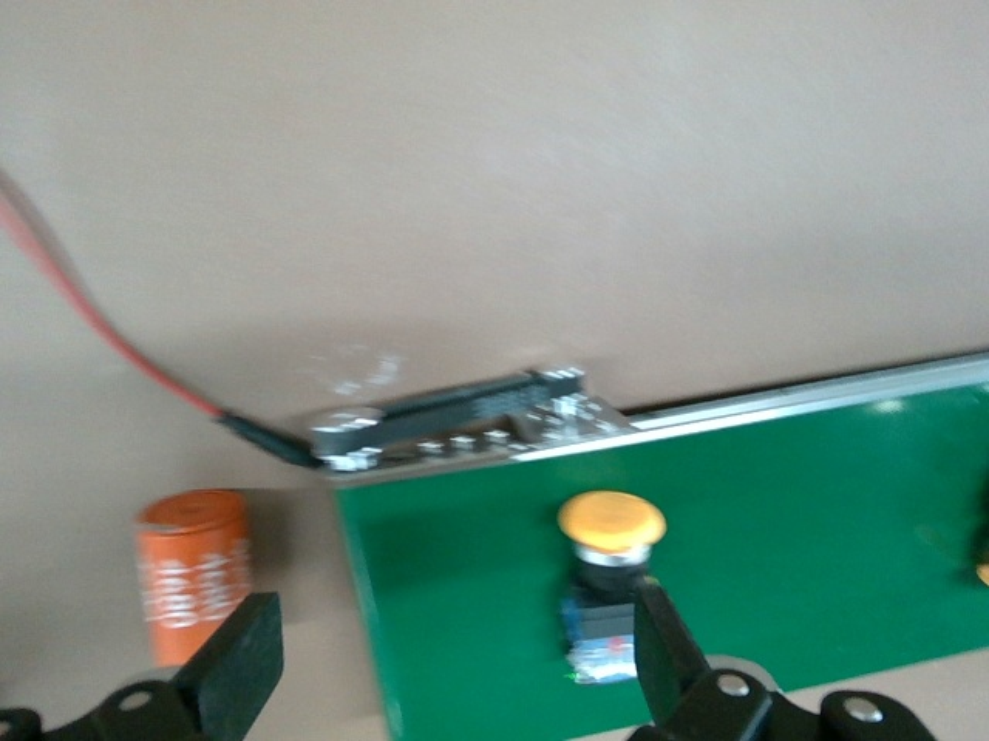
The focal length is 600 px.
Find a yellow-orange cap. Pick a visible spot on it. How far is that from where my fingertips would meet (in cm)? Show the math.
Where the fingertips would meet: at (461, 603), depth ≈ 16.4 cm
Yellow-orange cap: at (603, 521), depth ≈ 25.7 cm
Forward = object depth - fingertip depth = 25.7 - 16.4 = 9.3 cm
Right of the fingertips ≈ 5.5 cm
Down from the fingertips ≈ -0.1 cm
Straight-line distance = √(forward² + right² + down²) = √(9.3² + 5.5² + (-0.1)²) = 10.8 cm
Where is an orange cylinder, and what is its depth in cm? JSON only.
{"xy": [193, 556], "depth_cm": 27.7}
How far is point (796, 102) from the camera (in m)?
0.31
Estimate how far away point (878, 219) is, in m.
0.33
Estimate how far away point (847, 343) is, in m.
0.34
